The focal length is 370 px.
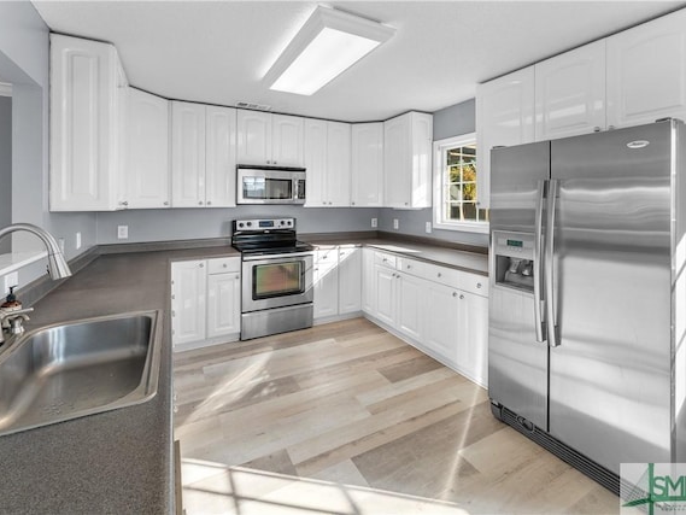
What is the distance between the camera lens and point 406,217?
462 centimetres

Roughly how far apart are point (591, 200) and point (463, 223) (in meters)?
2.00

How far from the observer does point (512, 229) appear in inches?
86.1

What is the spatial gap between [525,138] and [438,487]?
230 centimetres

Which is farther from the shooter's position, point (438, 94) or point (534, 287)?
point (438, 94)

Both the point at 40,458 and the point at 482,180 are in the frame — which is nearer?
the point at 40,458

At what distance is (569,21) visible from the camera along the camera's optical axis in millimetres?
2042

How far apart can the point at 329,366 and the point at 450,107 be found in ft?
9.28

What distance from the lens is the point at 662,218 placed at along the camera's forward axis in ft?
5.07

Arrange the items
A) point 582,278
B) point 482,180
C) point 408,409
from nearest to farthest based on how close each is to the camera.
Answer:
point 582,278, point 408,409, point 482,180

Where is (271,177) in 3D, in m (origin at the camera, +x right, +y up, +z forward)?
(-0.76, 0.86, 4.07)

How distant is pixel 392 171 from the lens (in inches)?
171

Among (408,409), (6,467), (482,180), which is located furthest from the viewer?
(482,180)

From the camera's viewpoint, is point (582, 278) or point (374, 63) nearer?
point (582, 278)

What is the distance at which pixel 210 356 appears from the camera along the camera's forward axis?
3456mm

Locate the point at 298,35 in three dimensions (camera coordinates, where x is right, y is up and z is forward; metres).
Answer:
(-0.26, 1.31, 2.23)

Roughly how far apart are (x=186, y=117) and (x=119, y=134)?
1.26 metres

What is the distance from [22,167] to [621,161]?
3038mm

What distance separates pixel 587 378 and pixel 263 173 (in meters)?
3.37

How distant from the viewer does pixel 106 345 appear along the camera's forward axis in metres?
1.55

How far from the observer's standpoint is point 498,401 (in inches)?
92.1

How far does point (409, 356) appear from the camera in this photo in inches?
133

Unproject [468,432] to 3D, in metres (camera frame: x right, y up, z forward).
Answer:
(0.76, -1.06, 2.24)
